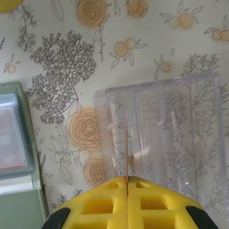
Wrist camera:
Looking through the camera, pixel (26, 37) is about 17 cm away.
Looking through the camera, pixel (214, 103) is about 16 cm away.
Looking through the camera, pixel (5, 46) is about 17 cm away.
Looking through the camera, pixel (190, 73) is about 16 cm away.
